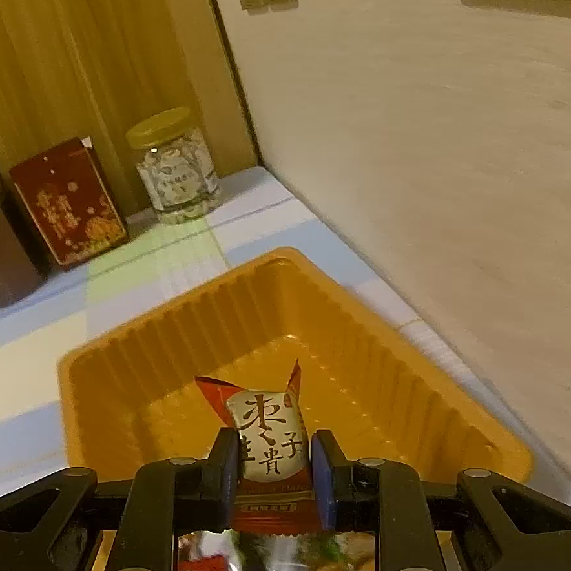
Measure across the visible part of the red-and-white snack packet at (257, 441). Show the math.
Actual span ≈ 4.4 cm
Endpoints: (250, 389), (271, 533)
Span in pixels = √((271 - 250)² + (533 - 389)²) = 146 px
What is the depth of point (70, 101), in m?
0.588
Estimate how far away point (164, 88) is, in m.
0.622
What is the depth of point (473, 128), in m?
0.222
